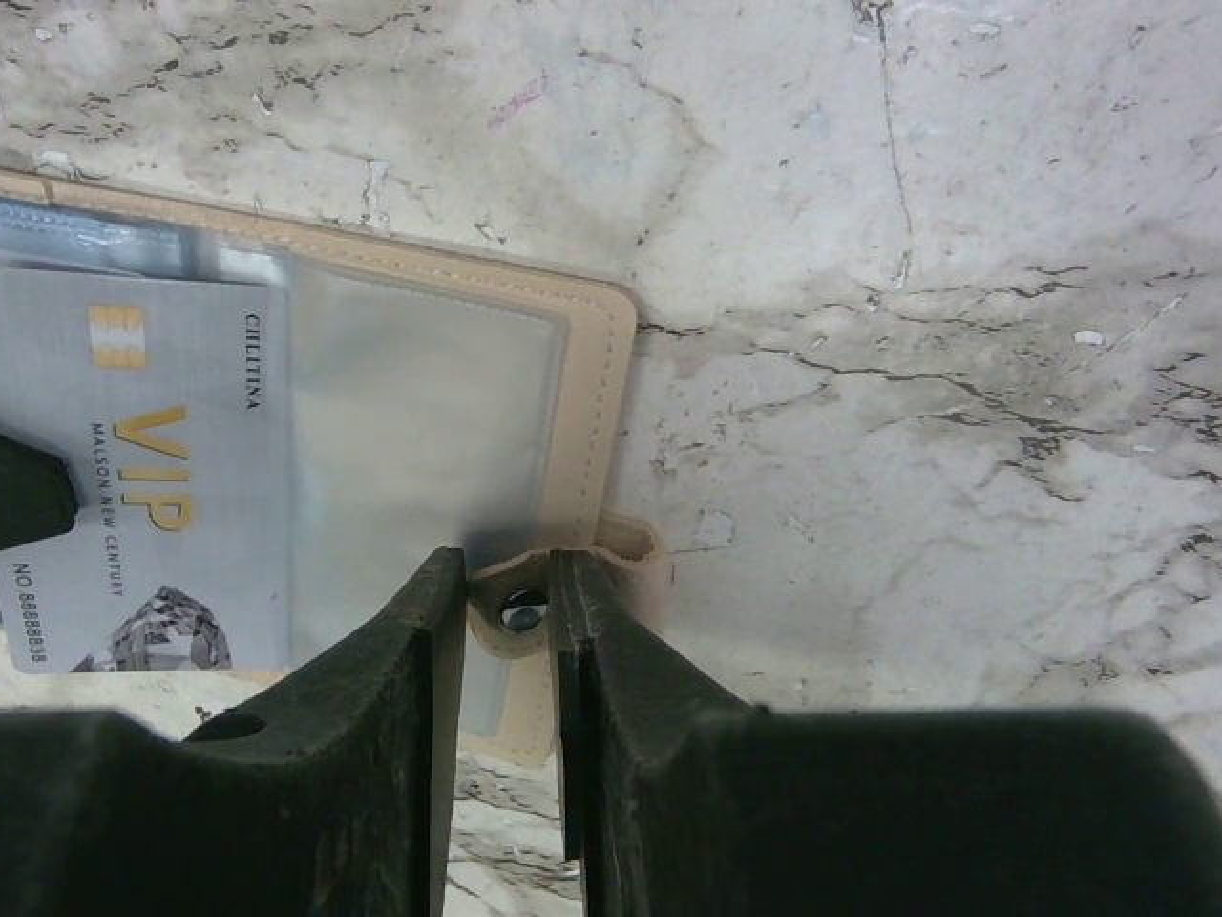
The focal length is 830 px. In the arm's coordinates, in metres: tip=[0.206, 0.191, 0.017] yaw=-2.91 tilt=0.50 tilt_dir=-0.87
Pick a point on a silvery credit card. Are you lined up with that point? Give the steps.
Silvery credit card: pixel (123, 371)
Going straight down, the gripper lands at: (510, 566)
Offset right in the picture ≈ -0.066 m
Offset up in the picture ≈ 0.034 m
Picture right, in the arm's axes = (cos(yaw), sin(yaw)) = (cos(-2.91), sin(-2.91)) = (-0.973, -0.230)
Picture up, in the arm's axes = (-sin(yaw), cos(yaw)) = (0.230, -0.973)
Move = offset right × picture right + offset up × picture up = -0.066 × (-0.973, -0.230) + 0.034 × (0.230, -0.973) = (0.072, -0.018) m
Goal = tip + move = (0.206, 0.191) + (0.072, -0.018) = (0.278, 0.173) m
Distance to move = √(0.072² + (-0.018)²) = 0.074 m
Lined up (within 0.02 m)? 0.074 ≥ 0.02, so no
